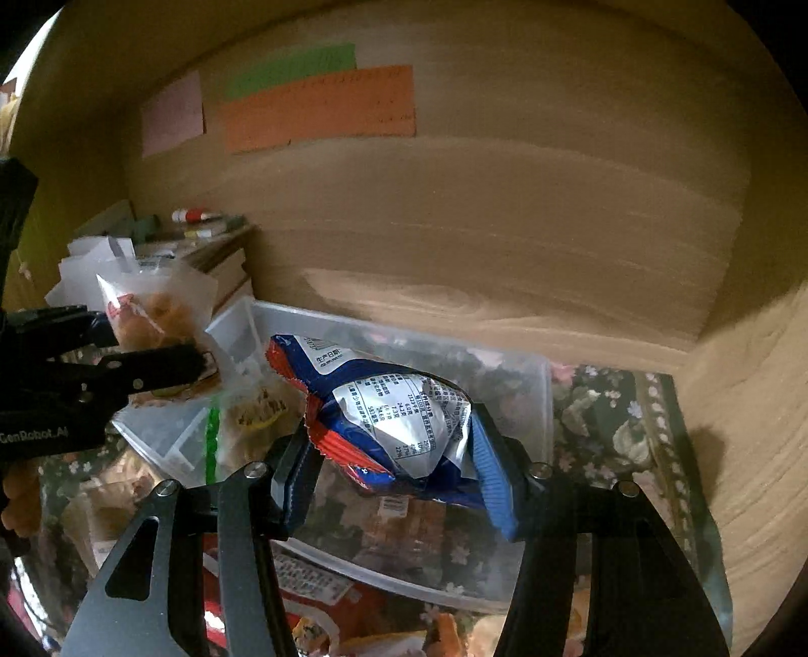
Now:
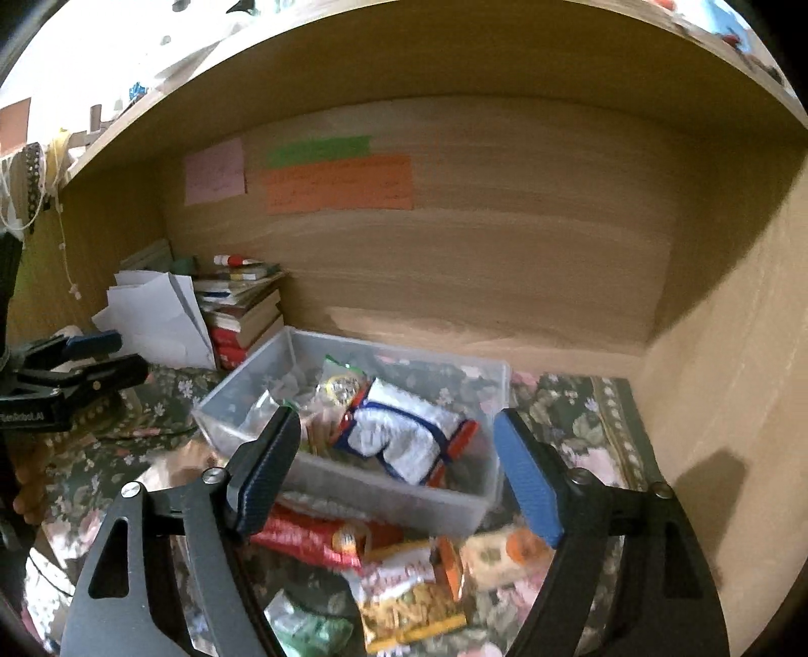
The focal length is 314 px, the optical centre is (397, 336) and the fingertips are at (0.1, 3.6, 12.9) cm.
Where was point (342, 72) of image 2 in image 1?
out of view
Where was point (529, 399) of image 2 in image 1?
[563, 399]
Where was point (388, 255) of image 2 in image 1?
[379, 201]
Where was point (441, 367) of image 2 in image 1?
[449, 350]
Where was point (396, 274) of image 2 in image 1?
[387, 224]
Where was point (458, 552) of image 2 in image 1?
[464, 637]
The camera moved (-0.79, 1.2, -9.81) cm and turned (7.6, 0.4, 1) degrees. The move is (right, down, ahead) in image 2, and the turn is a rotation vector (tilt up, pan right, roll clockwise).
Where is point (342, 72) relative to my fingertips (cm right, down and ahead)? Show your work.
Same point in image 1: out of view, so can't triangulate
Depth ≈ 16.6 cm
Right of the camera ≈ -4.0 cm
Down from the camera ≈ -19.4 cm
From the fingertips = (right, down, depth) − fingertips = (-4.0, -19.4, 16.6) − (0.1, 3.6, 12.9) = (-4.1, -23.0, 3.7) cm
Between the fingers? no
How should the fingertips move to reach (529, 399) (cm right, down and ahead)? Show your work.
Same point in image 1: (563, 399)
Lens distortion: large, but it has little effect on this depth
Without the rotation = (563, 399) rotated by (-7.6, -0.4, -1) degrees = (568, 440)
Disparity in y = 440 − 399 = 41 px
Pixels from centre = 440 − 336 = 104 px
Depth = (focal length × move down − pixels from centre × move ahead) ÷ disparity = (314 × 1.2 − 104 × (-9.81)) ÷ 41 = (376.8 − (-1020.24)) ÷ 41 = 1397.04 ÷ 41 = 34.1 cm
Right of the camera ≈ 15.5 cm
Down from the camera ≈ 7.3 cm
From the fingertips = (right, down, depth) − fingertips = (15.5, 7.3, 34.1) − (0.1, 3.6, 12.9) = (15.4, 3.7, 21.2) cm
Between the fingers? no
